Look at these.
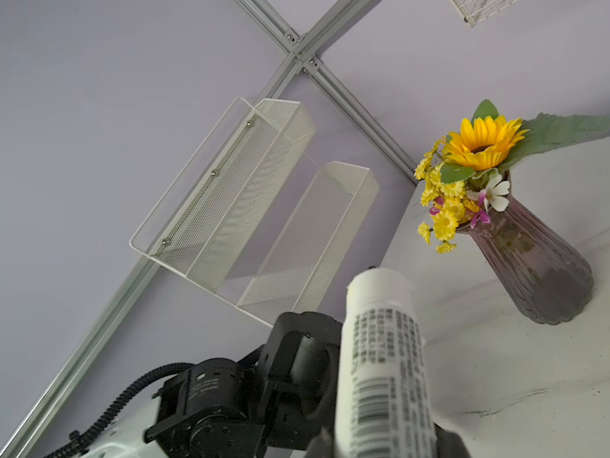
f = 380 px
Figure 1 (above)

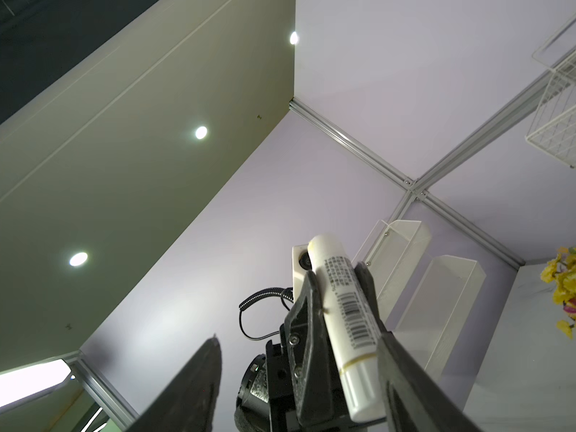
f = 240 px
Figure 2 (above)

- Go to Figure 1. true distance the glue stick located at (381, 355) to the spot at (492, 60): 63 cm.
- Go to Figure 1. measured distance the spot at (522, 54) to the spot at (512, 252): 33 cm.
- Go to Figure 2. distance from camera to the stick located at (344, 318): 12 cm.
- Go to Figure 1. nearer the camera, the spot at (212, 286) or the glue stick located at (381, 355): The glue stick located at (381, 355).
